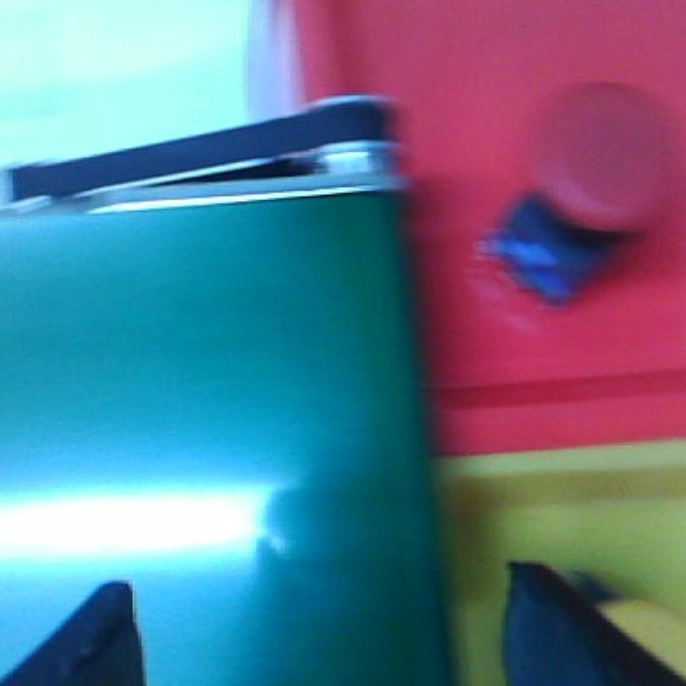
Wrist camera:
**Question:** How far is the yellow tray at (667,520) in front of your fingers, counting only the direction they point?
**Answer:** The yellow tray at (667,520) is 6.0 in ahead.

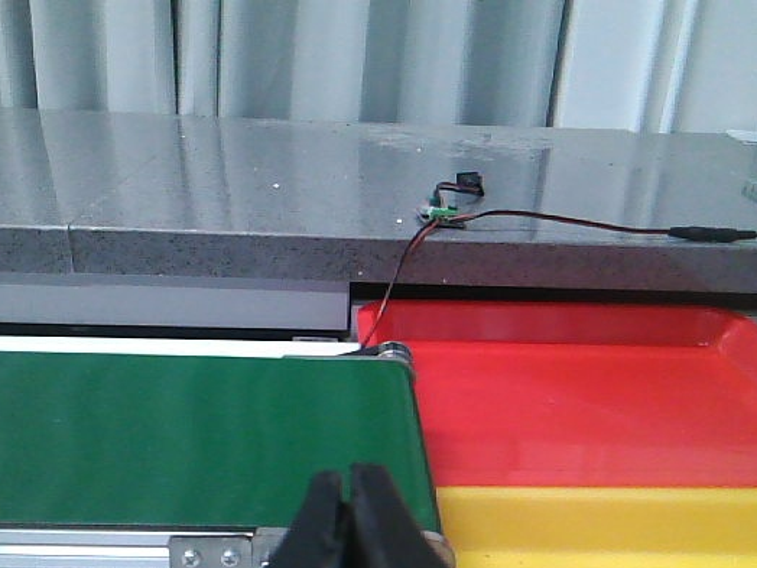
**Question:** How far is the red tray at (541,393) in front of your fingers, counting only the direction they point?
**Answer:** The red tray at (541,393) is 15.1 in ahead.

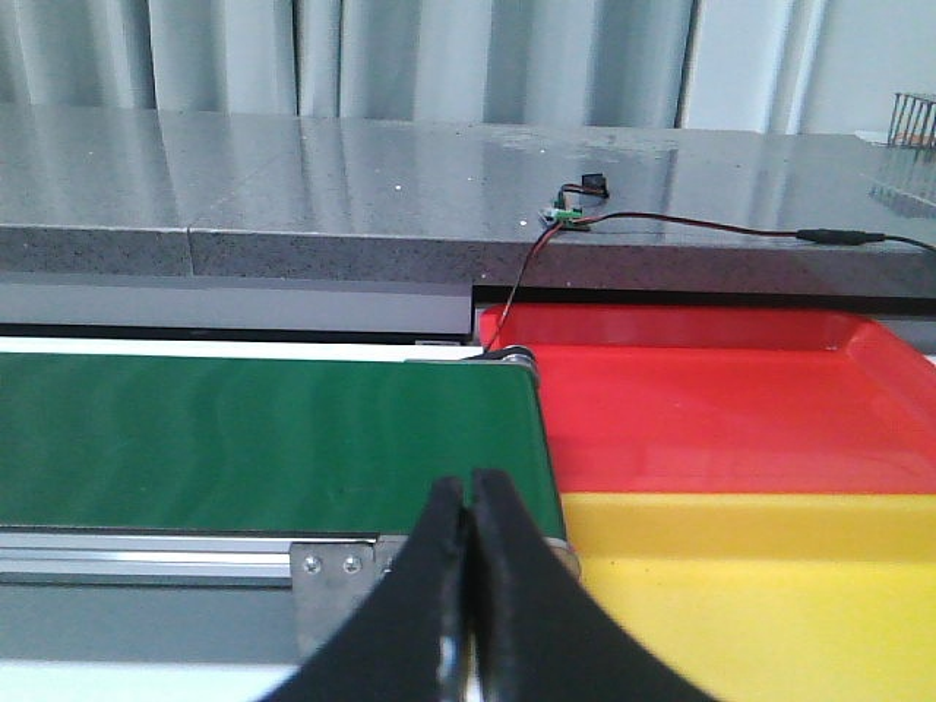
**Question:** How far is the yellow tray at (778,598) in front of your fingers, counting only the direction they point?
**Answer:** The yellow tray at (778,598) is 7.4 in ahead.

